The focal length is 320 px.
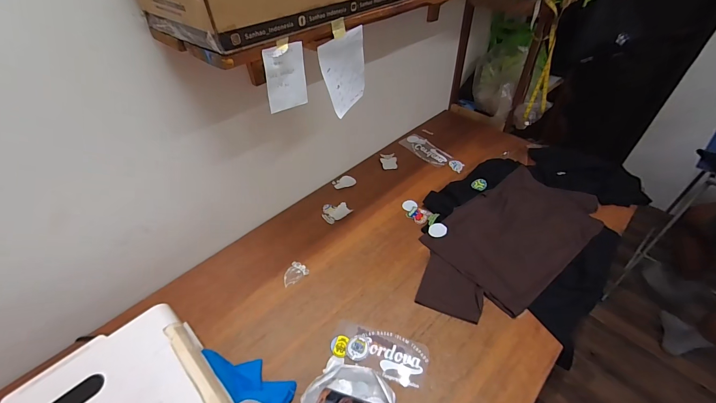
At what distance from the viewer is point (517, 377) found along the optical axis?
0.750m

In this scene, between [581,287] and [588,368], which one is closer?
[581,287]

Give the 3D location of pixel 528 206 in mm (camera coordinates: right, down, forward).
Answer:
(588, 16, 1089)

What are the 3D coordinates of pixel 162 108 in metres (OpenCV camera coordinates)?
(-0.468, -0.223, 0.756)

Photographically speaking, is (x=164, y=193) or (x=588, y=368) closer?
(x=164, y=193)

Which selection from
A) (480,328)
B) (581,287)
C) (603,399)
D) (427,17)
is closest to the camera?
(480,328)

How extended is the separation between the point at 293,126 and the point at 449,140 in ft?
2.511

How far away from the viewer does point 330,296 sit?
35.47 inches

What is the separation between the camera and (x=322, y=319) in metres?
0.856

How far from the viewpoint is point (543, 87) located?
4.380 feet

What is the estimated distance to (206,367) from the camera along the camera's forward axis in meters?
0.632

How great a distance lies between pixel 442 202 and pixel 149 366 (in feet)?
3.020

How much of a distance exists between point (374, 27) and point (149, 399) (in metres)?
1.160

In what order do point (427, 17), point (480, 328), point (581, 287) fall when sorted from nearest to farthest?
point (480, 328), point (581, 287), point (427, 17)

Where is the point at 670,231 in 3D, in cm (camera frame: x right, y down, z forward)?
(144.5, 14.0, 146.2)

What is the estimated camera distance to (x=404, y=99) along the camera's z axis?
1.374 meters

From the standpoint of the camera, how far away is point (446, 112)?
165.0 centimetres

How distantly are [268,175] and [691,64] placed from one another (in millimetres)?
2296

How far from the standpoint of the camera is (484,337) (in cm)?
81.4

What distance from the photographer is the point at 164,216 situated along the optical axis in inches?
34.68

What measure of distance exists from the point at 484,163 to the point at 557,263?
18.98 inches

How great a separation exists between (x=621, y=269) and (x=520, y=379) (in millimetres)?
1354

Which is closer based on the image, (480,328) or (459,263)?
(480,328)
